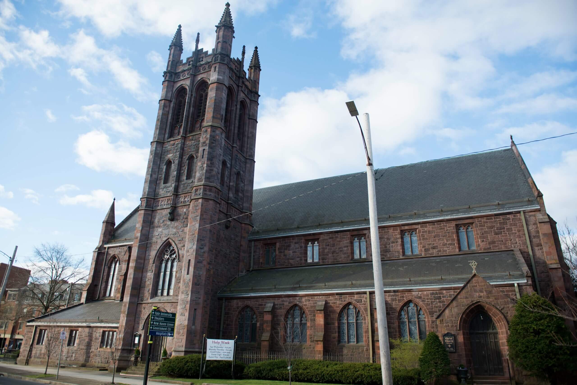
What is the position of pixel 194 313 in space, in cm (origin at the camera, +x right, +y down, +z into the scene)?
(-548, 708, 2311)

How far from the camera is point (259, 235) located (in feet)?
97.7

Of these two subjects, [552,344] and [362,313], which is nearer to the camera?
[552,344]

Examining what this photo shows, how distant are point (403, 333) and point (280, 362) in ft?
21.0

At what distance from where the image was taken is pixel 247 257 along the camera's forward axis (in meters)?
29.3

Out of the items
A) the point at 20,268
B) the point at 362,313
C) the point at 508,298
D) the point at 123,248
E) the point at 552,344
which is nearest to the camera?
the point at 552,344

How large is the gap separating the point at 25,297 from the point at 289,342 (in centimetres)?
4375

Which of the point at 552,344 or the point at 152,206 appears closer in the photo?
the point at 552,344

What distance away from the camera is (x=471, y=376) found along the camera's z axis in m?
16.5

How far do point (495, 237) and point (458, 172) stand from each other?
6757 millimetres

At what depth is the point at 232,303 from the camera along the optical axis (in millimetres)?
25047

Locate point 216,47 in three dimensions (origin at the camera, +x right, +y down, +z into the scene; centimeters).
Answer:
(-570, -1151, 3133)

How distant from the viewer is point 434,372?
15.8 meters

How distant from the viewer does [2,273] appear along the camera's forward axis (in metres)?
65.0

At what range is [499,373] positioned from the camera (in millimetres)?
17219

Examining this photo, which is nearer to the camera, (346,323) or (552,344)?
(552,344)

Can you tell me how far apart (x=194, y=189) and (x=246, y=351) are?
1073 centimetres

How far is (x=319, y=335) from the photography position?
842 inches

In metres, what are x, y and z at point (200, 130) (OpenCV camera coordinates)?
(-6.65, -4.69, 29.77)

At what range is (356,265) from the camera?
2556cm

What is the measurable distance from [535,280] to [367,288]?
847 cm

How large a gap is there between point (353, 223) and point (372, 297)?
6620mm

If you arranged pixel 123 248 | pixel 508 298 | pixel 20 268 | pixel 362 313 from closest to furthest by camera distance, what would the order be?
pixel 508 298
pixel 362 313
pixel 123 248
pixel 20 268
